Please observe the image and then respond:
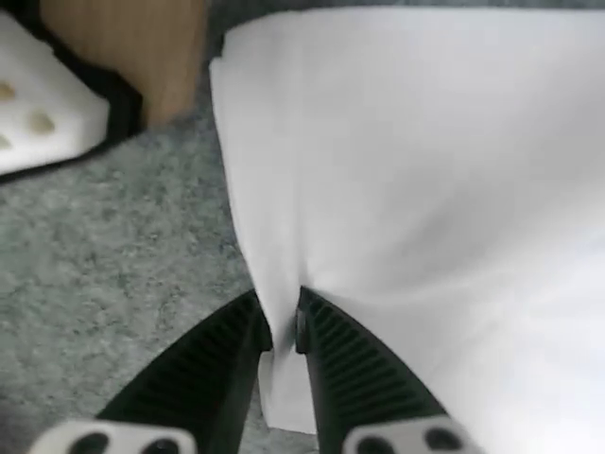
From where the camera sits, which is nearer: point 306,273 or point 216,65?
point 216,65

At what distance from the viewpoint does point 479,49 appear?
9.9 centimetres

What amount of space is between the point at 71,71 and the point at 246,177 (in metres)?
0.045

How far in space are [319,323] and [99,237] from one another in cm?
6.3

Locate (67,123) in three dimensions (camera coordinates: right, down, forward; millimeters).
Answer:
(-52, -22, 91)

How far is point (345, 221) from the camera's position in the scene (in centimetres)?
11.2

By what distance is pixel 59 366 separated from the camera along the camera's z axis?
0.136 meters

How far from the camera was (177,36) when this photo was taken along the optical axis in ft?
0.316

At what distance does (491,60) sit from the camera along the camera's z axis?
3.95 inches

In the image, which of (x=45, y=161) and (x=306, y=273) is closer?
(x=45, y=161)

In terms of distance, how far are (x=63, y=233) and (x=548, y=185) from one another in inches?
5.03

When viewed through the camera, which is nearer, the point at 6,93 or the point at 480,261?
the point at 6,93

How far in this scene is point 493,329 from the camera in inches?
4.91

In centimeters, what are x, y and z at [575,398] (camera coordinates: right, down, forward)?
(8.7, 5.7, 14.1)

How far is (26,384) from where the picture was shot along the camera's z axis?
5.49 inches

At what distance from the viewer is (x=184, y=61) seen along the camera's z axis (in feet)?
0.323

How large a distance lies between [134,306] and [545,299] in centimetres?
11.8

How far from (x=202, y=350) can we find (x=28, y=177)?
6.2 cm

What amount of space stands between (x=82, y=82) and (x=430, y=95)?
81 mm

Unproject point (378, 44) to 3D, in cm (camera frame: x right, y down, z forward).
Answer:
(1.6, -4.2, 9.9)

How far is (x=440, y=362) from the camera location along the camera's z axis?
0.128m
